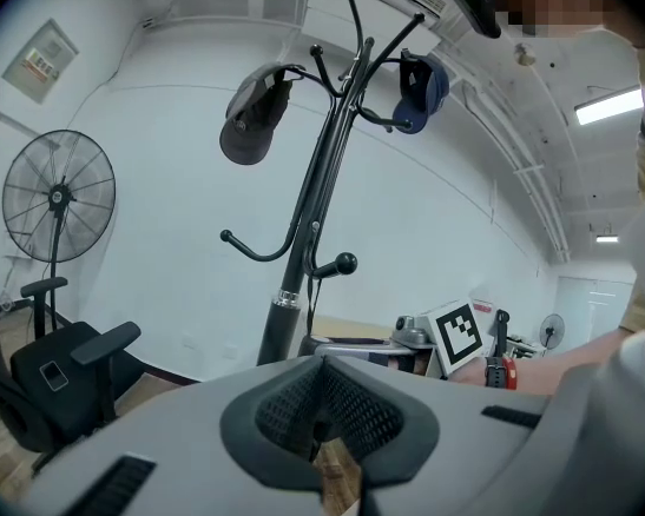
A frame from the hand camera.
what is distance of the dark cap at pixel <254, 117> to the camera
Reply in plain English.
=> Roughly 0.356 m from the viewpoint.
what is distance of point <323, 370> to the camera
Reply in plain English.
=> Roughly 0.096 m from the viewpoint.
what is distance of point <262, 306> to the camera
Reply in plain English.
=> Roughly 1.082 m from the viewpoint.
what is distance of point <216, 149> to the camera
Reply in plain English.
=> Roughly 1.004 m from the viewpoint.
